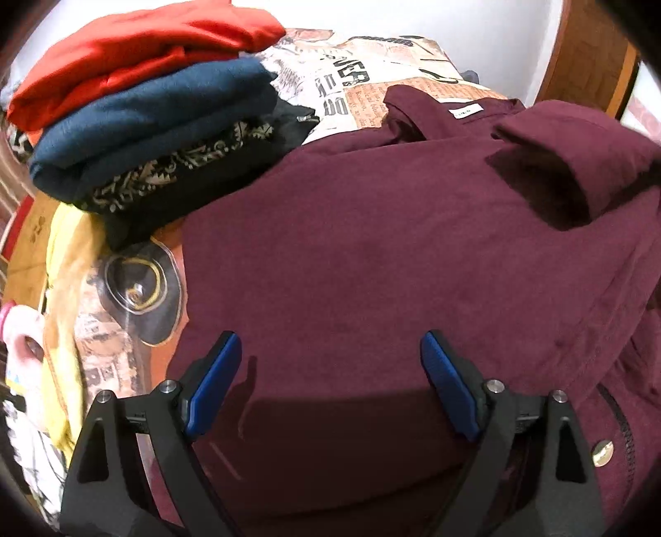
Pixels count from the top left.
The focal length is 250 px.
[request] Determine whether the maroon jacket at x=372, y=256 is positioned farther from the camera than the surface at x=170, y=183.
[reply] no
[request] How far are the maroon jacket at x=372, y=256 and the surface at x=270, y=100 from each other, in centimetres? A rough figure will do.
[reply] 17 centimetres
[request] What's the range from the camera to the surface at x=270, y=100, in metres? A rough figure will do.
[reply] 0.19 metres
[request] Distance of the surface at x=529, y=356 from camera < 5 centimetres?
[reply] no
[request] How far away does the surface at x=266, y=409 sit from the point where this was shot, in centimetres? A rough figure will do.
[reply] 12 centimetres
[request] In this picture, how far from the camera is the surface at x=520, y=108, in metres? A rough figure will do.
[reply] 0.20 metres
